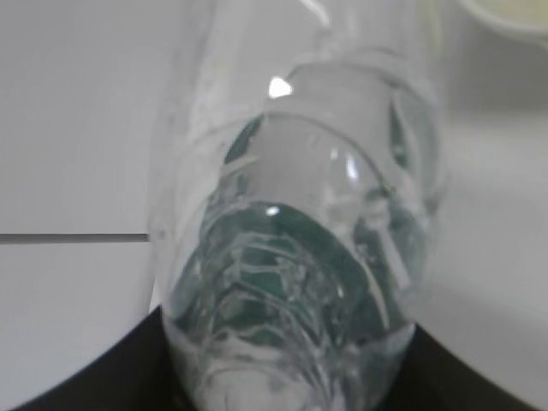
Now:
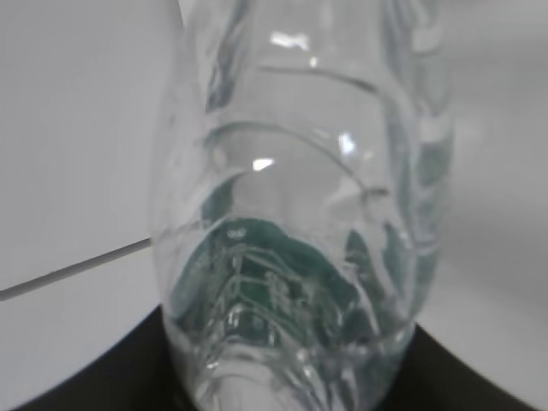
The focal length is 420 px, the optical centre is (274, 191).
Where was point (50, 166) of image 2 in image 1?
[2, 113]
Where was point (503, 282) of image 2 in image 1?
hidden
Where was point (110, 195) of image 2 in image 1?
[50, 166]
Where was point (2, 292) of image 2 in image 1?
out of view
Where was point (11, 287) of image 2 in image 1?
out of view
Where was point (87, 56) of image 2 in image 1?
[90, 27]
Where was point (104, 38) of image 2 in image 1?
[112, 19]
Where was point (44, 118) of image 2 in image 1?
[19, 64]
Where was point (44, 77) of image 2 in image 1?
[38, 27]
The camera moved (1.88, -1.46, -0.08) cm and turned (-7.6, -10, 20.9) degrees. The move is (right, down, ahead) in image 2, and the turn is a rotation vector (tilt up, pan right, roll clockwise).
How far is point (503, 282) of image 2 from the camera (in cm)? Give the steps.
Match in image 1: hidden, so can't triangulate
Estimated depth ≈ 22.9 cm
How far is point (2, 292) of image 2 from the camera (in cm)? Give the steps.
Match in image 1: out of view, so can't triangulate
Estimated depth ≈ 30.9 cm
